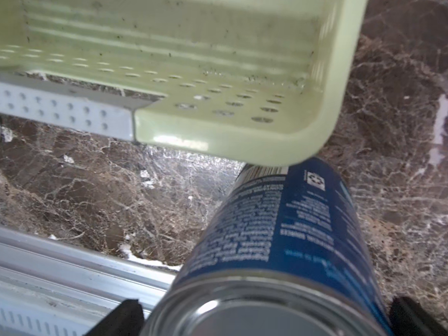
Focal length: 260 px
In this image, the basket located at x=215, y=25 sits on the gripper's left.
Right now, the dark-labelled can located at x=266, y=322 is 0.02 metres from the gripper tips.
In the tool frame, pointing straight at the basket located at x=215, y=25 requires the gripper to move up.
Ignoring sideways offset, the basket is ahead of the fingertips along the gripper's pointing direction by 0.11 metres.
